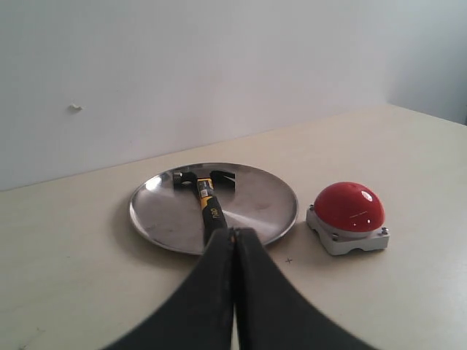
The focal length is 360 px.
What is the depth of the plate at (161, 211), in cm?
56.3
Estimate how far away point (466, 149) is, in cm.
79.1
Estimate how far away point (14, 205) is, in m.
0.589
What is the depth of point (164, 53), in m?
0.675
